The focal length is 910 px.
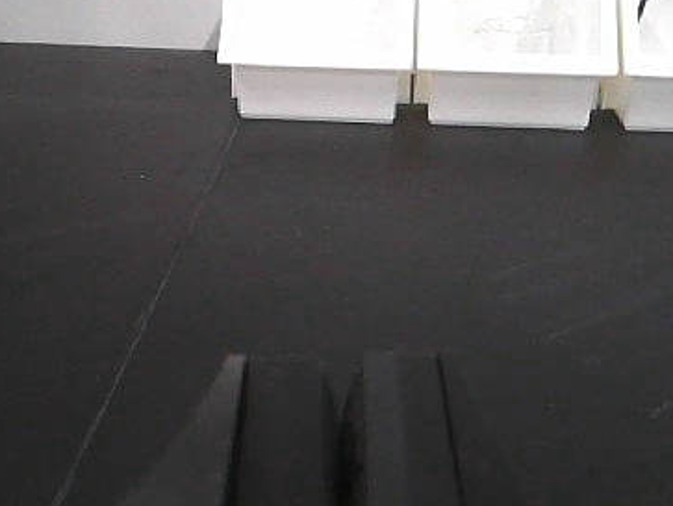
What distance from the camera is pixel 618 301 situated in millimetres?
501

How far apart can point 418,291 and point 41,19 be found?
23.75 inches

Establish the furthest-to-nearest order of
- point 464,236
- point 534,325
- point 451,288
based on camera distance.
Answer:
1. point 464,236
2. point 451,288
3. point 534,325

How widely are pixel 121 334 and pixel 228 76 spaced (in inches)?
16.99

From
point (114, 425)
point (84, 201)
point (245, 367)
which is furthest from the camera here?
point (84, 201)

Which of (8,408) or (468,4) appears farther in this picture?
(468,4)

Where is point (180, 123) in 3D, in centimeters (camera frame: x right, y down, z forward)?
(-12.6, -10.5, 73.6)

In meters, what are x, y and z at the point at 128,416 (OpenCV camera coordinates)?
(-0.092, 0.072, 0.413)

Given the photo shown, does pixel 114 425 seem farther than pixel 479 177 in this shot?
No

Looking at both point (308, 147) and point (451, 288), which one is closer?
point (451, 288)

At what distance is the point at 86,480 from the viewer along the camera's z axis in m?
0.377

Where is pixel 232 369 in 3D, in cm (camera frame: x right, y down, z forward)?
(-1.2, 1.4, 11.1)

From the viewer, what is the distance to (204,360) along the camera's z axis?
1.474 feet

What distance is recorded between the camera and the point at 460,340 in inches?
18.33

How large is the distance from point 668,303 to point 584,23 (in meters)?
0.330

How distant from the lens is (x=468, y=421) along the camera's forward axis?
0.327 feet

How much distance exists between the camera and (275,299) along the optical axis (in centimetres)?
50.0

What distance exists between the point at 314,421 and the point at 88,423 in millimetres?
328

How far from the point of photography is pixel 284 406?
0.344 ft

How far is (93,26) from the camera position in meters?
0.929

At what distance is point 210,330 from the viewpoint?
1.552ft

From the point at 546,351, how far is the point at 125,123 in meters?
0.418

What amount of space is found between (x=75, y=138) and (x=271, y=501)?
653mm
